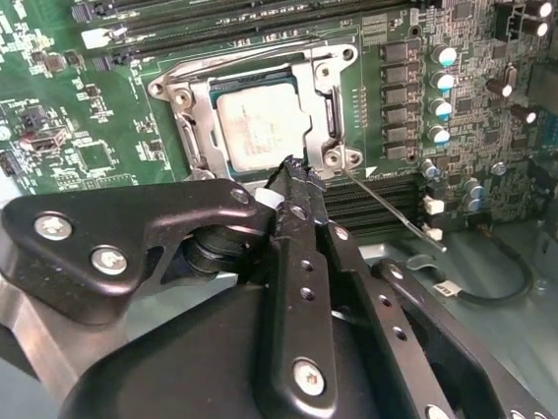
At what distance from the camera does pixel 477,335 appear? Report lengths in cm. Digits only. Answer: 19.1
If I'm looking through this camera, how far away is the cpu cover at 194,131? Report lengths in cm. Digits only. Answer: 19.8
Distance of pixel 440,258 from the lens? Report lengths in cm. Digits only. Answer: 23.5
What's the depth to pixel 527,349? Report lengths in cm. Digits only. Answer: 18.1
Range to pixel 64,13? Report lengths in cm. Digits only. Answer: 17.0
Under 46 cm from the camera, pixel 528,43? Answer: yes
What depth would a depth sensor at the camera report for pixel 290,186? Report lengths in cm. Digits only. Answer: 13.9
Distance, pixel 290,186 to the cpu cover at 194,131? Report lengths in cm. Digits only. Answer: 8.2
